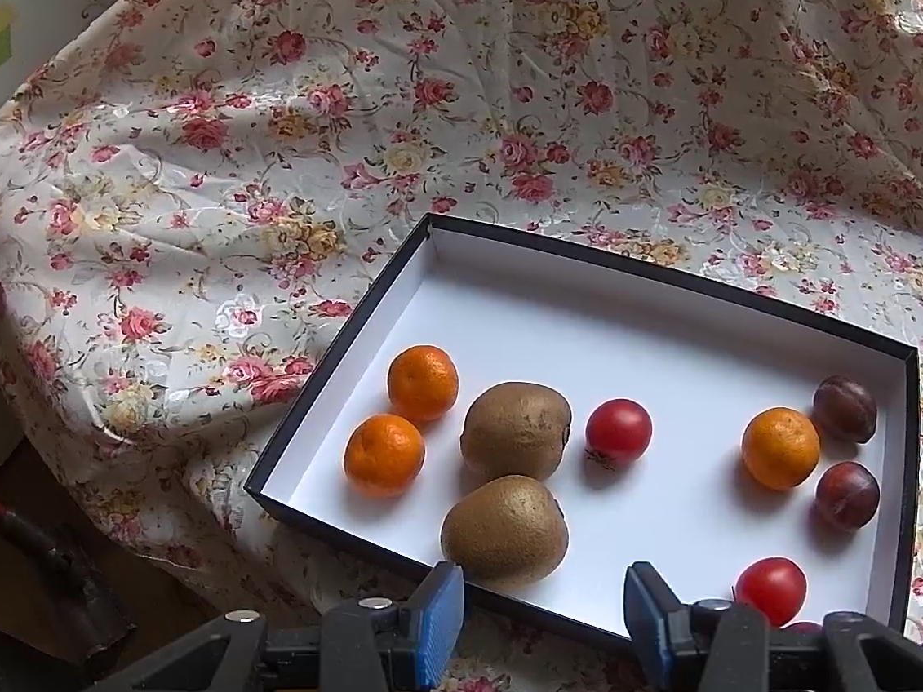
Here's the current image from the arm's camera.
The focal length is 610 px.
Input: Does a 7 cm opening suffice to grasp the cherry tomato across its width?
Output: Yep
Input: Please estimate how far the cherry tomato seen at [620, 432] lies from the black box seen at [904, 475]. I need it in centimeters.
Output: 15.4 cm
